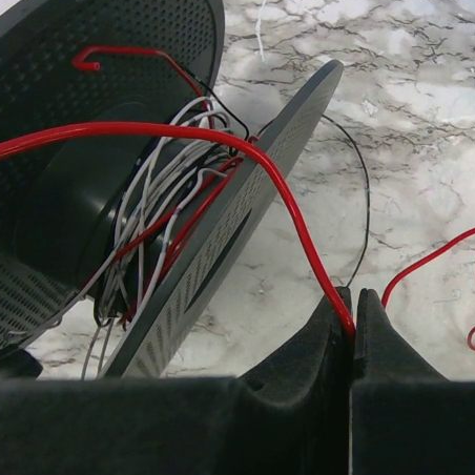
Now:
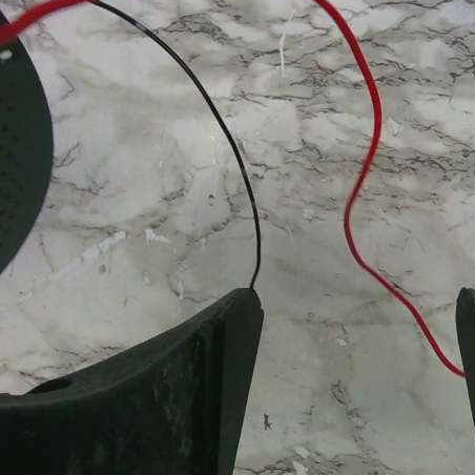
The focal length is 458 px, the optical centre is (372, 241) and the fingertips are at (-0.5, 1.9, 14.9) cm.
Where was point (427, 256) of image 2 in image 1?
[403, 216]
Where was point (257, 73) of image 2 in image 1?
[237, 57]
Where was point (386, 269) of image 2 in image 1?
[371, 229]
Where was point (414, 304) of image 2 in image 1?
[396, 254]
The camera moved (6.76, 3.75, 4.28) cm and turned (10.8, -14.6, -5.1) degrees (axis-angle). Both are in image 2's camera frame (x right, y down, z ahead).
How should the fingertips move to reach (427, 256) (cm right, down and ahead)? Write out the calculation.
Same point in image 1: (403, 216)
Lens distortion: small
With the camera's turn undone = (403, 216) rotated by (-10.8, 14.6, 5.1) degrees = (524, 313)
Parallax in x = 524 - 427 = 97 px
Pixels from centre = 524 - 372 = 152 px
Depth = (focal length * move right - pixels from centre * move ahead) / parallax = (458 * 6.76 - 152 * 4.28) / 97 = (3096.08 - 650.56) / 97 = 2445.52 / 97 = 25.2 cm
Right of the camera = (x - centre x) * depth / focal length = (427 - 372) * 25.2 / 458 = 3.0 cm
Down from the camera = (y - centre y) * depth / focal length = (256 - 241) * 25.2 / 458 = 0.8 cm
Offset = (right, down, depth) - fingertips = (3.0, 0.8, 25.2) - (-0.5, 1.9, 14.9) = (3.5, -1.1, 10.3) cm
Between the fingers? no
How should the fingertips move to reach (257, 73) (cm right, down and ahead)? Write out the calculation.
Same point in image 1: (237, 57)
Lens distortion: small
With the camera's turn undone = (237, 57) rotated by (-10.8, 14.6, 5.1) degrees = (373, 151)
Parallax in x = 373 - 257 = 116 px
Pixels from centre = 373 - 372 = 1 px
Depth = (focal length * move right - pixels from centre * move ahead) / parallax = (458 * 6.76 - 1 * 4.28) / 116 = (3096.08 - 4.28) / 116 = 3091.8 / 116 = 26.7 cm
Right of the camera = (x - centre x) * depth / focal length = (257 - 372) * 26.7 / 458 = -6.7 cm
Down from the camera = (y - centre y) * depth / focal length = (73 - 241) * 26.7 / 458 = -9.8 cm
Offset = (right, down, depth) - fingertips = (-6.7, -9.8, 26.7) - (-0.5, 1.9, 14.9) = (-6.2, -11.7, 11.8) cm
Between the fingers? no
